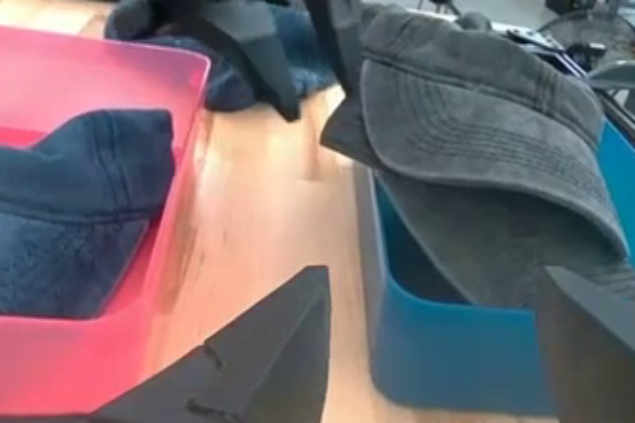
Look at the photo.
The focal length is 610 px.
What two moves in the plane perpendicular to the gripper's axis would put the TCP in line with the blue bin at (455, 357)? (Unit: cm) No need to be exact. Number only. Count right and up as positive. [2, -10]
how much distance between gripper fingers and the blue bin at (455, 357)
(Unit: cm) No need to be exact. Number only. 16
